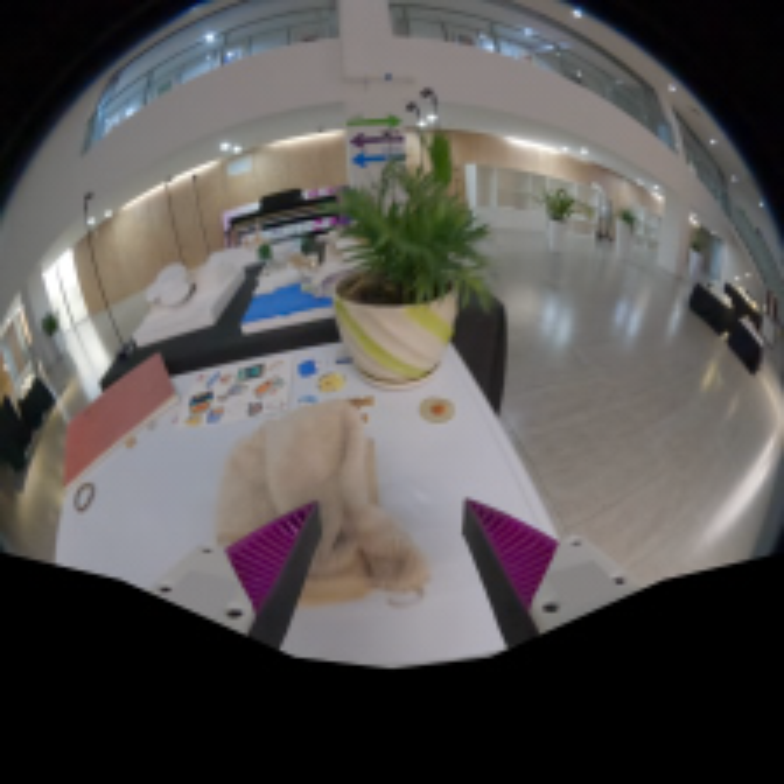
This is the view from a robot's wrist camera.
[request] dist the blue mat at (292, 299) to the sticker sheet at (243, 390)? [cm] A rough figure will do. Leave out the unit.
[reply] 36
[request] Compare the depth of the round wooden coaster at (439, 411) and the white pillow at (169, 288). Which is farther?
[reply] white pillow
